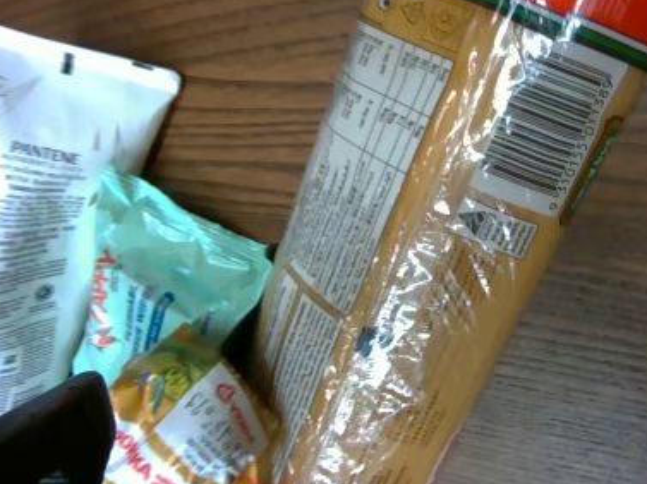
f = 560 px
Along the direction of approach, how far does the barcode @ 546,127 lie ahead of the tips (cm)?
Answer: about 6.8cm
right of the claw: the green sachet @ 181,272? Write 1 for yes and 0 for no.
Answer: 0
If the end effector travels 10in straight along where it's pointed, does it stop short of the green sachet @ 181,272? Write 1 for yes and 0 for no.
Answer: 0
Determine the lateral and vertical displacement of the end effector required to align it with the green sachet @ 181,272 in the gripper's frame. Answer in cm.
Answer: left 7.6cm, down 4.1cm
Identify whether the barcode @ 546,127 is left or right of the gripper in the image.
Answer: right
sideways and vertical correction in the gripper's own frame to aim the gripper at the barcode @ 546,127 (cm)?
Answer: right 4.3cm, up 2.9cm
